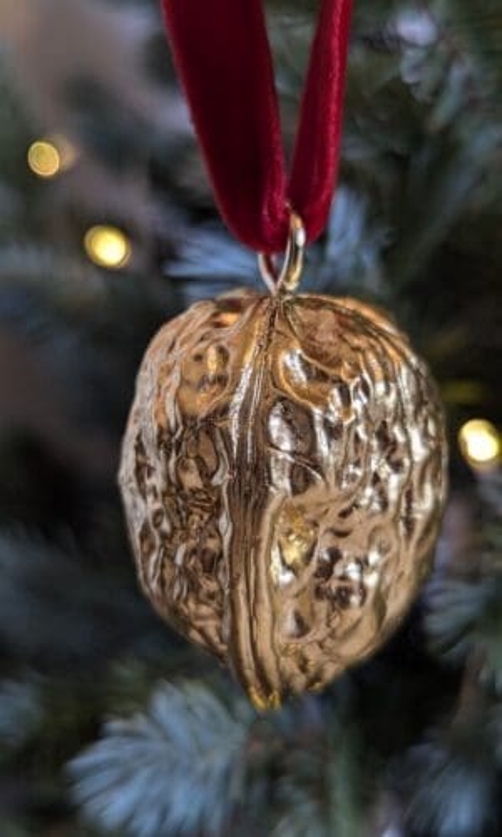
What distance separates the metal hanging loop from the camera?
a) 3 in b) 4 in c) 7 in

c

2.4 in of clearance, enough for the gold walnut ornament?
a) Yes b) No

a

If you measured the gold walnut ornament with a tape, what would you get along its longest side?
a) 4 in b) 2 in c) 8 in d) 15 in

b

